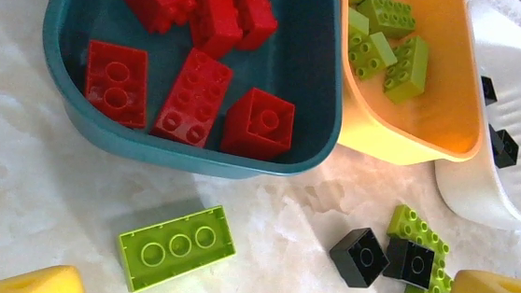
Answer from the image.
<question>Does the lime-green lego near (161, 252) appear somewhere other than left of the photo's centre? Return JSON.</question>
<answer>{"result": "no"}</answer>
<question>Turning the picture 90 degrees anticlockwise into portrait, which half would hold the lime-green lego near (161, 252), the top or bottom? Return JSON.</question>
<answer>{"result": "bottom"}</answer>
